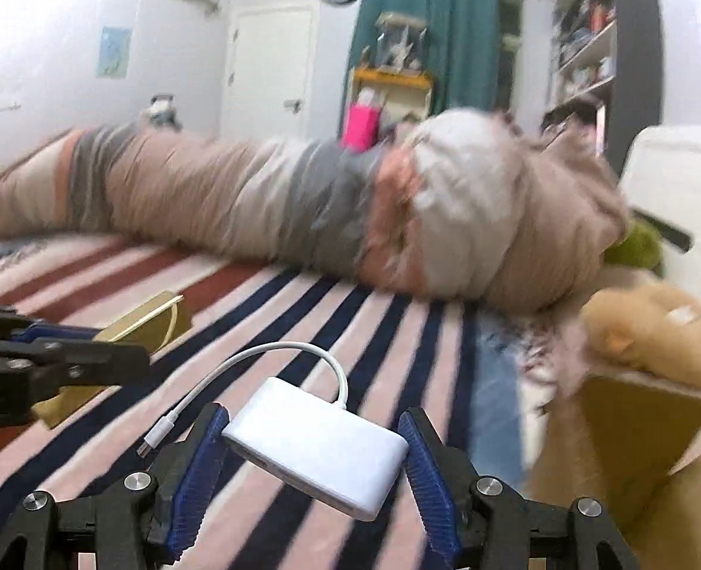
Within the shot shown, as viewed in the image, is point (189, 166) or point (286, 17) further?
point (286, 17)

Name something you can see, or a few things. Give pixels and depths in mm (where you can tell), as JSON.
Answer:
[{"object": "white adapter", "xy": [319, 464], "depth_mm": 95}, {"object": "cardboard box", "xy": [665, 509]}]

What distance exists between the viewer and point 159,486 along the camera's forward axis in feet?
0.226

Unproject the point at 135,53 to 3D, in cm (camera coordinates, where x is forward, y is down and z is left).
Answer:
(199.3, -182.3, 152.9)

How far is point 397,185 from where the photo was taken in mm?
604

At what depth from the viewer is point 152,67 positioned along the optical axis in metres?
2.206

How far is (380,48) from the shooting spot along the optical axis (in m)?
2.450

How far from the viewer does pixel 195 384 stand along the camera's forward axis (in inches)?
13.98

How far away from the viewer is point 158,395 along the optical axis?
1.072ft

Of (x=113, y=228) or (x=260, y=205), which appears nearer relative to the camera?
(x=260, y=205)

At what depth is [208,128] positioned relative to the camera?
10.042 feet

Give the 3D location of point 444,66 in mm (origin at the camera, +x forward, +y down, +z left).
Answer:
(2420, -1707, -775)

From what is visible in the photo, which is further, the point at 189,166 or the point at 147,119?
the point at 147,119

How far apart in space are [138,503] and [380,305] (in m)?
0.562

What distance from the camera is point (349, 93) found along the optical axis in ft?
8.658

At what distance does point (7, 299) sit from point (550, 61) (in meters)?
3.310

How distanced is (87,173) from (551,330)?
3.285ft

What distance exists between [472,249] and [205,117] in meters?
3.225
